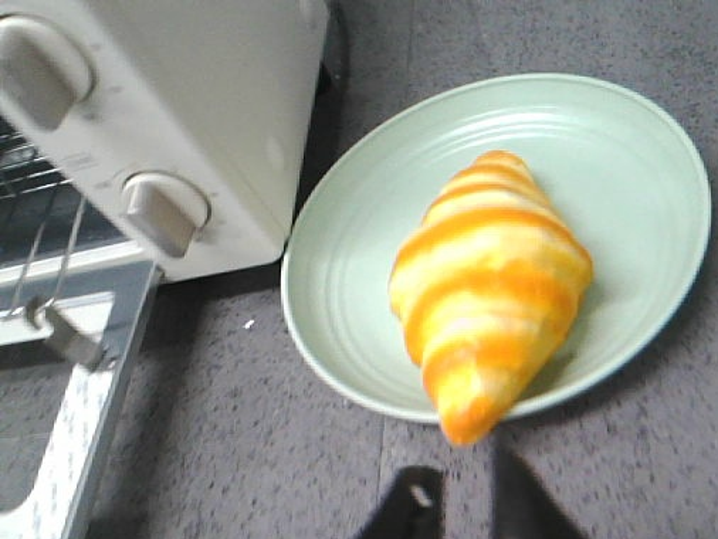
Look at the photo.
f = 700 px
Q1. Which direction would be a mistaken instruction for sliding from the bread at 490,277 over to the white TOSHIBA oven at 156,121 in this image, left or right? Format: JSON
A1. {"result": "right"}

Q2. An arrow drawn on the photo from the bread at 490,277 to the white TOSHIBA oven at 156,121 points which way horizontally, right or left? Format: JSON
A2. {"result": "left"}

